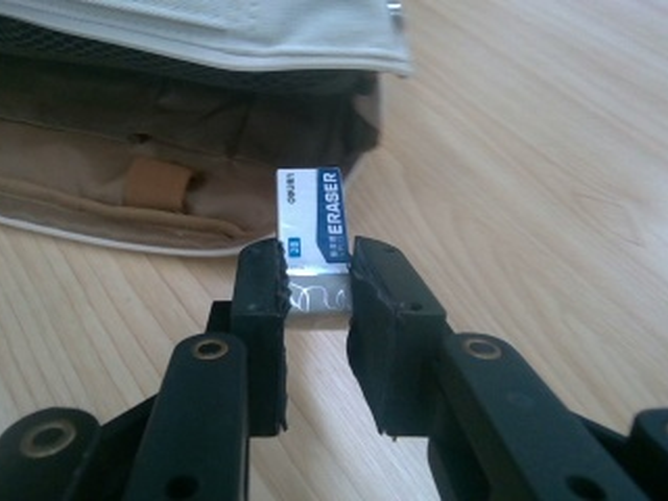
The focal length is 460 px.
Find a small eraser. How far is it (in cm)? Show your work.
Pixel: (312, 232)
Edge pixels: (283, 243), (347, 238)
Size in pixels = √((347 - 283)² + (243 - 238)²) = 64 px
Physical size ≈ 1.4 cm
Distance from the camera = focal length × physical size / size in pixels = 460 × 1.4 / 64 = 10.1 cm
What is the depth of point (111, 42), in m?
0.137
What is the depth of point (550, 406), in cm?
5.6
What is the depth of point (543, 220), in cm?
18.8
